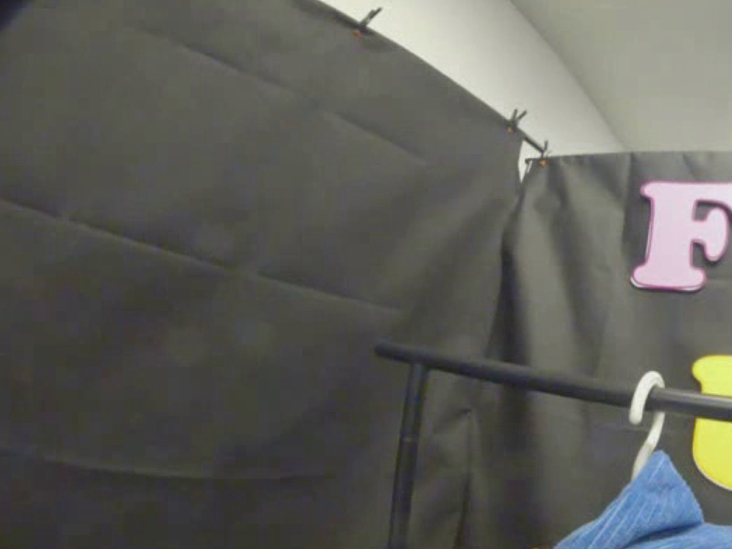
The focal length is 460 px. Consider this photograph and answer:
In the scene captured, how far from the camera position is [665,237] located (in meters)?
0.924

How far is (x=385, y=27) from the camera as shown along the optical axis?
1227 millimetres

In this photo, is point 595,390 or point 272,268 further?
point 272,268

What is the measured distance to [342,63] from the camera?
0.970 m

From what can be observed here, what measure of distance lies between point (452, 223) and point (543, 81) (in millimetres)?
1407

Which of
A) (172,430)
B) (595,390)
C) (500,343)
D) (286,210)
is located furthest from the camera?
(500,343)

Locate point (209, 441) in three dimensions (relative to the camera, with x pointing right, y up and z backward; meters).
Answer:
(-0.303, -0.306, -0.710)

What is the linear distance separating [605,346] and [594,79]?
2.236 metres

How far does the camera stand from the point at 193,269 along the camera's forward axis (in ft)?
2.434

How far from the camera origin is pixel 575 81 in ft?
7.519

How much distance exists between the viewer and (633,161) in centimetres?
109.1

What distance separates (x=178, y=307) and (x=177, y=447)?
0.845ft

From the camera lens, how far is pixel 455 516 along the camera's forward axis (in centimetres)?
100.7

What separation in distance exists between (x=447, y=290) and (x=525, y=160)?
2.164ft

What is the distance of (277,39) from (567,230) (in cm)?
96.0

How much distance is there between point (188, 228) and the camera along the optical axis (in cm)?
74.0

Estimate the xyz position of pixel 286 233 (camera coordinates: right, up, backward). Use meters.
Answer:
(-0.160, 0.090, -0.864)

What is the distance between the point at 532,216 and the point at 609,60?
67.37 inches

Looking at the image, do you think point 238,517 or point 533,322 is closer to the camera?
point 238,517

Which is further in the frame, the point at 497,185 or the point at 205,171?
the point at 497,185

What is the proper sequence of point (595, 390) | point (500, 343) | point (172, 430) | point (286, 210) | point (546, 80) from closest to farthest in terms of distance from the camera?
point (595, 390), point (172, 430), point (286, 210), point (500, 343), point (546, 80)

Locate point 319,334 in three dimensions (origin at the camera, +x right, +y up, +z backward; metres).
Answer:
(-0.096, -0.129, -0.888)

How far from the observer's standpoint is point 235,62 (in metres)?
0.803
